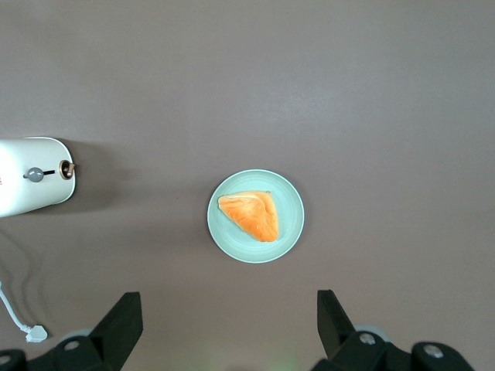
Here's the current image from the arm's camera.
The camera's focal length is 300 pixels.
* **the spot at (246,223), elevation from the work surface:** 0.04 m
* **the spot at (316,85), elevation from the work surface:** 0.00 m
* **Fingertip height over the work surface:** 0.48 m
